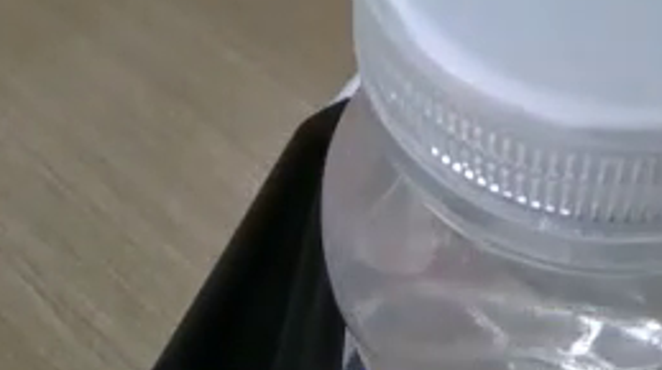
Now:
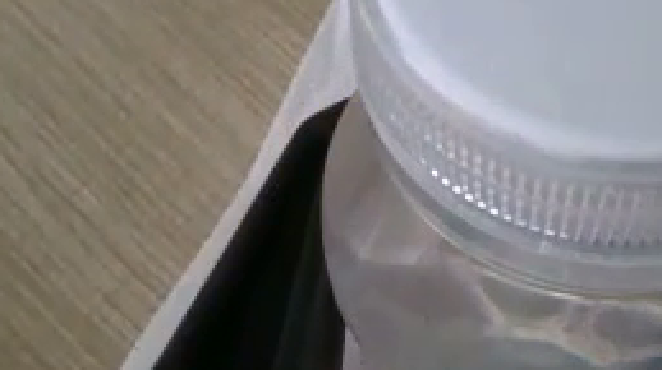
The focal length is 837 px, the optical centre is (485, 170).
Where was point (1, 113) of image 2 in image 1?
[29, 251]
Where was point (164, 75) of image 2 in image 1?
[162, 214]
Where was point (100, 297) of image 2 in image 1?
out of view
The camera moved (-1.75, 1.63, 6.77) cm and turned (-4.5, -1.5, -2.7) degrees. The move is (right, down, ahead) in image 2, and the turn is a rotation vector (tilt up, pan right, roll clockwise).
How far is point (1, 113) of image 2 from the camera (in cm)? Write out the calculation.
In image 1: (29, 251)
Lens distortion: small
Corrected for the turn = (29, 251) rotated by (4.5, 1.5, 2.7) degrees = (57, 164)
Shift in x = 57 - 1 = 56 px
Pixels from centre = 57 - 485 = -428 px
Depth = (focal length * move right - pixels from centre * move ahead) / shift = (837 * (-1.75) - (-428) * 6.77) / 56 = (-1464.75 - (-2897.56)) / 56 = 1432.81 / 56 = 25.6 cm
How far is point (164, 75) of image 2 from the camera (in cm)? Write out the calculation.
In image 1: (162, 214)
Lens distortion: small
Corrected for the turn = (162, 214) rotated by (4.5, 1.5, 2.7) degrees = (187, 134)
Shift in y = 134 - 75 = 59 px
Pixels from centre = 134 - 170 = -36 px
Depth = (focal length * move down - pixels from centre * move ahead) / shift = (837 * 1.63 - (-36) * 6.77) / 59 = (1364.31 - (-243.72)) / 59 = 1608.03 / 59 = 27.3 cm
